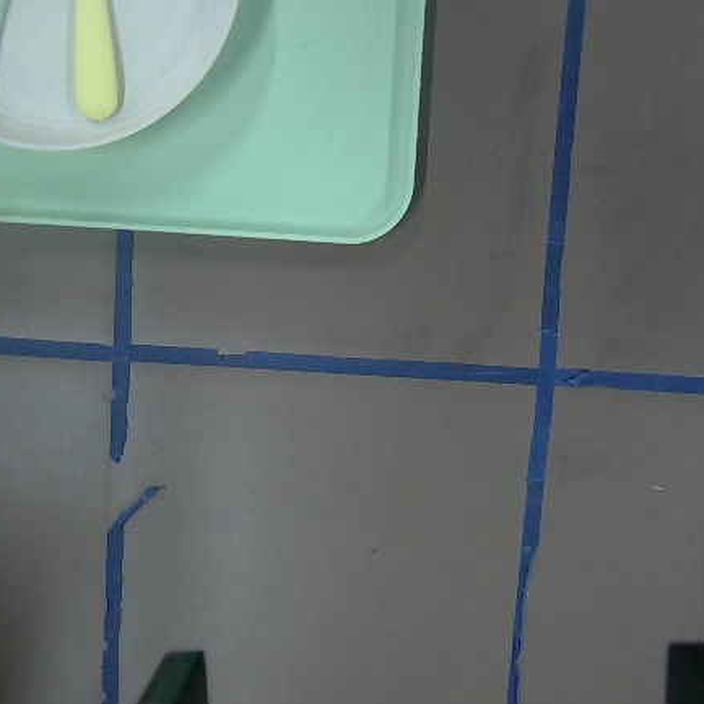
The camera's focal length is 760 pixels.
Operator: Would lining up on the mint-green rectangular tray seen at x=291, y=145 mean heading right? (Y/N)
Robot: N
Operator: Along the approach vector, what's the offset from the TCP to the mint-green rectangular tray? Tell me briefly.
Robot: The mint-green rectangular tray: 27.0 centimetres.
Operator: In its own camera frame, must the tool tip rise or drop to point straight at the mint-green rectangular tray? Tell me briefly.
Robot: Should be up.
